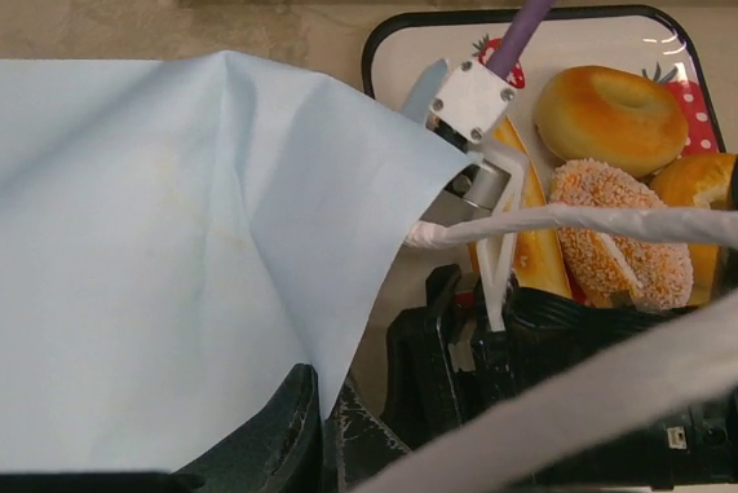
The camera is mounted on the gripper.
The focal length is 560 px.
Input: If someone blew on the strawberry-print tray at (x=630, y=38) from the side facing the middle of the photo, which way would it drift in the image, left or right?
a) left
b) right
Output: b)
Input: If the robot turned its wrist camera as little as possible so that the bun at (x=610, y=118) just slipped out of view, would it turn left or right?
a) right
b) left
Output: b)
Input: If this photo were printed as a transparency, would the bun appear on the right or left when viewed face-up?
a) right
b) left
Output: a)
